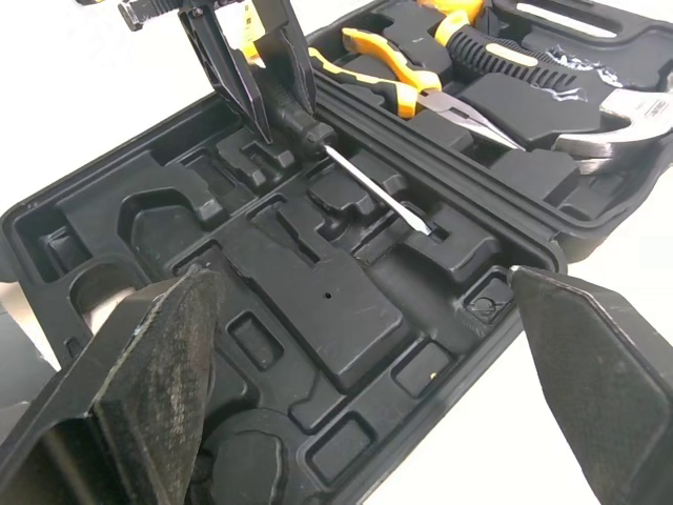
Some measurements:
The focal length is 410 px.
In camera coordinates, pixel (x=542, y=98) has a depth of 22 centimeters.
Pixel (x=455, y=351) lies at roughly 16 centimeters from the camera.
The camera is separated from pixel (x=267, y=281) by 18 centimeters.
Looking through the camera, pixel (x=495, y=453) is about 14 centimeters away.
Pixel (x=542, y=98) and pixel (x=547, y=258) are 11 centimeters apart.
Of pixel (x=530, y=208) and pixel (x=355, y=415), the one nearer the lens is pixel (x=355, y=415).
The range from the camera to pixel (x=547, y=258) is 16 centimeters.
